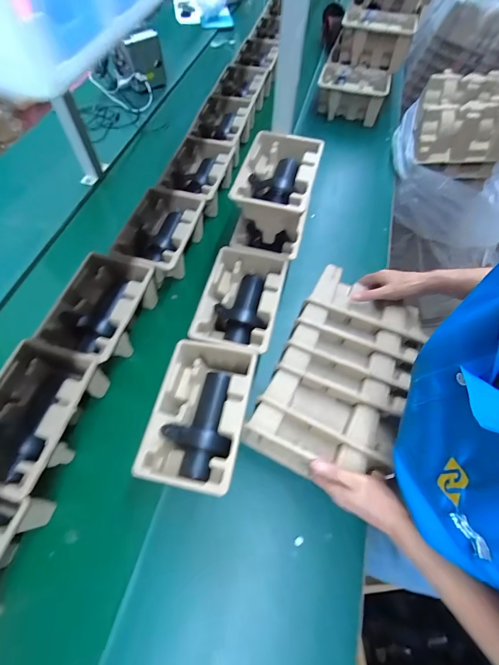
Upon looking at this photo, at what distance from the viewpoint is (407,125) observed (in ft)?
3.049

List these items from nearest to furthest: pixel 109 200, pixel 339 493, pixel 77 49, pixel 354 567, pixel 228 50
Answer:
pixel 77 49
pixel 339 493
pixel 354 567
pixel 109 200
pixel 228 50

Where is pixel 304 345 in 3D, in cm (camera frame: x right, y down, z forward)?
(9.2, 2.2, 51.6)

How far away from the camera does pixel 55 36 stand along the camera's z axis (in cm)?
10.6

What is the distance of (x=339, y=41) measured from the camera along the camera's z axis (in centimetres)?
111.3

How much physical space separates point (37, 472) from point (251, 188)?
596mm

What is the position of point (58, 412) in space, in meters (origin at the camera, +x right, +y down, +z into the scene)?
(-0.303, 0.126, 0.490)

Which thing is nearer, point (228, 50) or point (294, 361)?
point (294, 361)

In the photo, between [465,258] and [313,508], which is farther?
[465,258]

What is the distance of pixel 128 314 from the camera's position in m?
0.587

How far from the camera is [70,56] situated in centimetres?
11.3

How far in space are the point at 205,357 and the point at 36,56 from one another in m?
0.492

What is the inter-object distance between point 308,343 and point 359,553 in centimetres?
34.1

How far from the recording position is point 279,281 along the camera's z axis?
61.9 centimetres

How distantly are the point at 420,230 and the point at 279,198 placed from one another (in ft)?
2.089

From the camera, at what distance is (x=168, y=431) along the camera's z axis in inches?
19.21

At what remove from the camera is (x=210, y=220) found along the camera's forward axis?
0.840 metres

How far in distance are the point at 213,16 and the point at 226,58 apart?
0.529ft

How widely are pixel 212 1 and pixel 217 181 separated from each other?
117.9 cm

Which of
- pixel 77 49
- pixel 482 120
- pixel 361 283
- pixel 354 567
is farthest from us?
pixel 482 120

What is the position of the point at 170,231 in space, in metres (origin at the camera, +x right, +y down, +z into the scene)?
(-0.182, -0.232, 0.710)

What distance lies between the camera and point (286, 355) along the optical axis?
1.671ft

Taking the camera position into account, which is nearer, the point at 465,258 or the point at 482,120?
the point at 482,120
